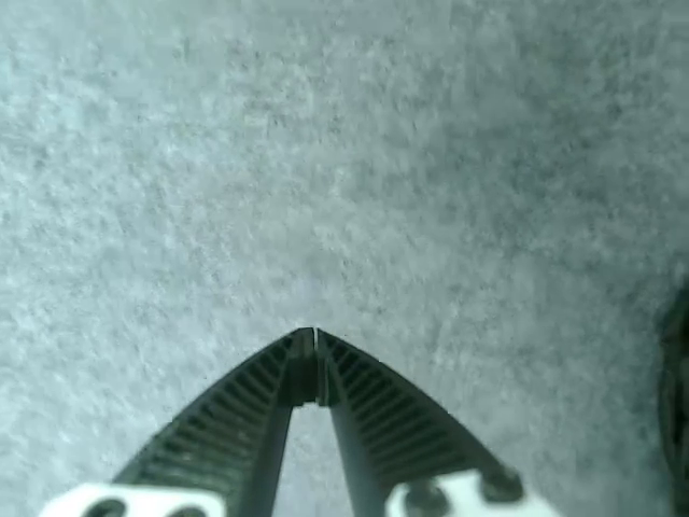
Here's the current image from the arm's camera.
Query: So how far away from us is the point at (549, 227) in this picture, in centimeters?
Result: 22.1 cm
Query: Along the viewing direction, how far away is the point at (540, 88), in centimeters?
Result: 21.5 cm
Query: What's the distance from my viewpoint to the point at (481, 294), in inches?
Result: 9.0 in
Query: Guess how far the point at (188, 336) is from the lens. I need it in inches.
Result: 9.7 in
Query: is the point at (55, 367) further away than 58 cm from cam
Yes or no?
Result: no
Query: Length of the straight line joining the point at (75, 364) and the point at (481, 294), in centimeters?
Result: 20.9 cm
